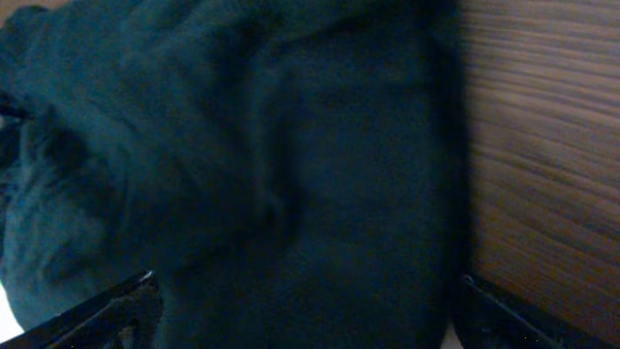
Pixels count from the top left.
For alignment with the fabric located at (242, 140), the direction of travel is left.
The approach-axis offset between the TCP and the fabric located at (242, 140) is 73 mm.
For the jaws to point directly at the fabric located at (242, 140), the camera frame direction is up.
